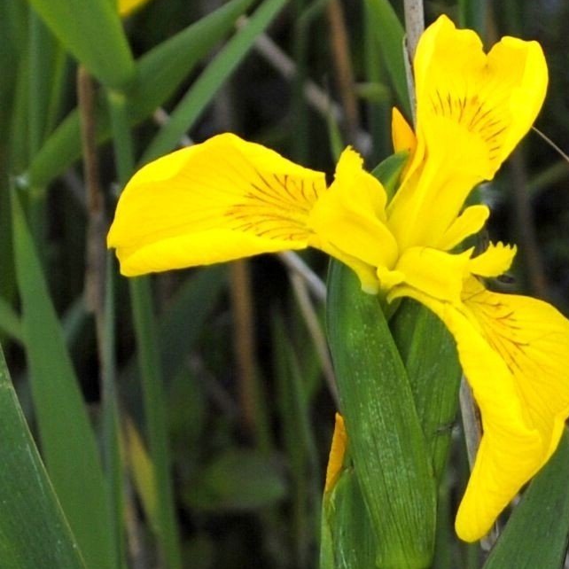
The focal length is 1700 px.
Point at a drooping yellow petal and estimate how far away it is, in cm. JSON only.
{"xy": [510, 391], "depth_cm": 28.3}
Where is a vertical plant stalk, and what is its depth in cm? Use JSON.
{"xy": [93, 203], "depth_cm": 45.1}
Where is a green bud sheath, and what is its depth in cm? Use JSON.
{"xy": [380, 427], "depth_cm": 30.6}
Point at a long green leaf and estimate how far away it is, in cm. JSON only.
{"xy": [66, 419], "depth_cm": 39.8}
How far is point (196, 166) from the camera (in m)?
0.300
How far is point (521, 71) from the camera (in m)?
0.320
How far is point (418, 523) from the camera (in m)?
0.309
